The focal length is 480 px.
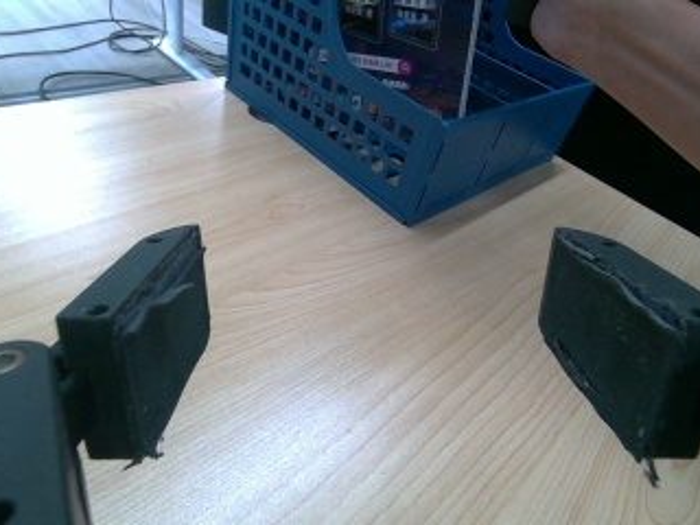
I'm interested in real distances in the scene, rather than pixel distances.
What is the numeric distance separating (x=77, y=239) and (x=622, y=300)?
0.976ft

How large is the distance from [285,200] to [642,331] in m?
0.308

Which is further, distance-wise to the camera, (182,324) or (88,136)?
(88,136)

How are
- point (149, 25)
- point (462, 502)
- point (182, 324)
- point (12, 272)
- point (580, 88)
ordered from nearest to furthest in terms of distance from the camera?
point (182, 324)
point (462, 502)
point (12, 272)
point (580, 88)
point (149, 25)

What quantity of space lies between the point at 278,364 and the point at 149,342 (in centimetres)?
18.4

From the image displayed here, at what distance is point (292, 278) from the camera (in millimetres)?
303

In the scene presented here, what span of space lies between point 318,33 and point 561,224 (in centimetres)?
26.4

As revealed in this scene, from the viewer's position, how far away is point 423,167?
0.341 metres

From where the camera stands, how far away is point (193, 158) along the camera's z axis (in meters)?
0.375

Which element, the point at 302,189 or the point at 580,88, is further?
the point at 580,88

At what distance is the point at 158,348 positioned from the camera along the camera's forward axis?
0.078m

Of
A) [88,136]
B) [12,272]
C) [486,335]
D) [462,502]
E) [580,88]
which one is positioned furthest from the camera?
[580,88]

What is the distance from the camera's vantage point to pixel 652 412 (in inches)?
2.88

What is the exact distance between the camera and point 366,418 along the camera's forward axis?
0.793 ft

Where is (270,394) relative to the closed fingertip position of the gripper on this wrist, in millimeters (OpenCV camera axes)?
(-44, 71, 132)

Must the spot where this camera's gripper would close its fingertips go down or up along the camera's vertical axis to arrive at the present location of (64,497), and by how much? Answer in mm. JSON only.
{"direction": "down", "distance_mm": 28}

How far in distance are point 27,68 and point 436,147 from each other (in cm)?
180.6

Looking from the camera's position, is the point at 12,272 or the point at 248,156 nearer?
the point at 12,272

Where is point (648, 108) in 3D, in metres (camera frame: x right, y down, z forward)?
(0.179, -0.093, 0.284)

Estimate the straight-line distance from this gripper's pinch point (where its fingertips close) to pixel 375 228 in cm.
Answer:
25.4

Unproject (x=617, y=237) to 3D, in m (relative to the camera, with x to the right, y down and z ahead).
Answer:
(0.243, -0.023, 0.431)

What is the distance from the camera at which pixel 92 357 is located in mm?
68

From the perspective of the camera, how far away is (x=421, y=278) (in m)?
0.330

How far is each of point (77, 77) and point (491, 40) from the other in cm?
161.4

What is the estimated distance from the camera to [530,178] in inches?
18.81

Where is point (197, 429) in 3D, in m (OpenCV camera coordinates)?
(-0.070, 0.077, 0.218)

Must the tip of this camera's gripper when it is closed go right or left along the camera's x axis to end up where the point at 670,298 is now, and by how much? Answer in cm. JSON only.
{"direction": "right", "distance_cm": 4.6}
